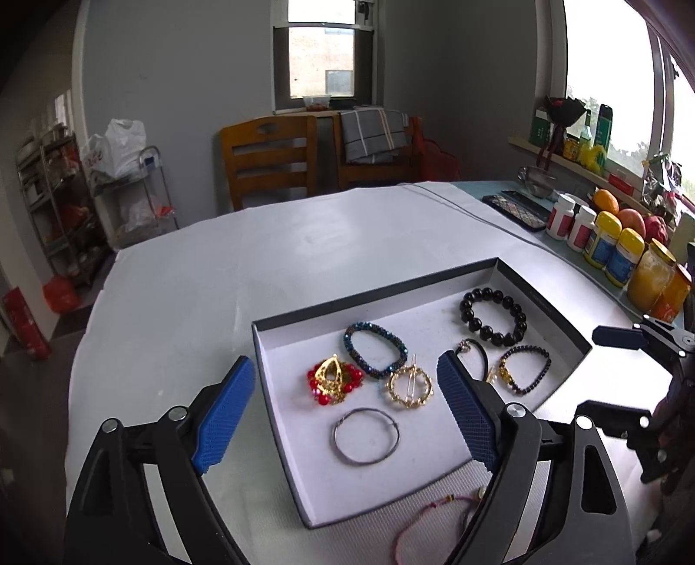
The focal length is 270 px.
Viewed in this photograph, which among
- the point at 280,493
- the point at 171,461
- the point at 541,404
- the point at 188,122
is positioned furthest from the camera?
the point at 188,122

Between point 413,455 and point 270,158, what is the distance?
1152mm

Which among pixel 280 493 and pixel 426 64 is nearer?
pixel 280 493

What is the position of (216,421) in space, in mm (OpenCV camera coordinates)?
(-44, 45, 73)

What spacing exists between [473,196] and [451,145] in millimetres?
820

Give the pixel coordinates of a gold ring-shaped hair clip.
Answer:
(411, 386)

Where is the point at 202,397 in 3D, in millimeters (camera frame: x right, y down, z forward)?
(-52, 39, 79)

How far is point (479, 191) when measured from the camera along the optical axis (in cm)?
60.3

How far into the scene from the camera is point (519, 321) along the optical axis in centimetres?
25.1

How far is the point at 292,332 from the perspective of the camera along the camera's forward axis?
0.240 metres

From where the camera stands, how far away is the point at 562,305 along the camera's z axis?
28.8 cm

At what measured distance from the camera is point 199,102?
79.2cm

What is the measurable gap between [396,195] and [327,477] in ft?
1.722

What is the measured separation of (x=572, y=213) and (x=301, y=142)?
1045mm

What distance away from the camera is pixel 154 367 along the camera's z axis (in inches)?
8.60

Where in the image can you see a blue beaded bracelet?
(375, 350)

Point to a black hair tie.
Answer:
(475, 352)

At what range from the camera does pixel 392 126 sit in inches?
40.59

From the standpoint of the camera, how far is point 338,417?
194mm

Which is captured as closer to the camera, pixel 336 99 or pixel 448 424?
pixel 448 424

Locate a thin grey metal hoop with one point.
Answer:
(367,437)
